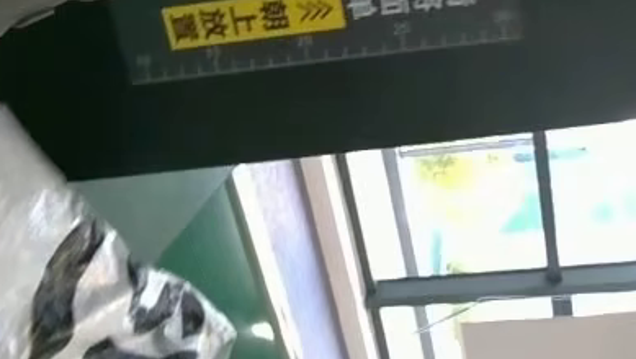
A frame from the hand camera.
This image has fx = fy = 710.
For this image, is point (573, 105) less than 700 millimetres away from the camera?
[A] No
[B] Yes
B
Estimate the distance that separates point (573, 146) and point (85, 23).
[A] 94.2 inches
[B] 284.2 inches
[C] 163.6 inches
A
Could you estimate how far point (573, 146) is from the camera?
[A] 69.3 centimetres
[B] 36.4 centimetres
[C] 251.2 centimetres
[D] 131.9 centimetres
C
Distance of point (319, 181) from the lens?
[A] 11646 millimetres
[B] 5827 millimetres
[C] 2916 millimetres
C
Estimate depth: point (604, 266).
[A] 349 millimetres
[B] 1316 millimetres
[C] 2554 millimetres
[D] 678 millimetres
C
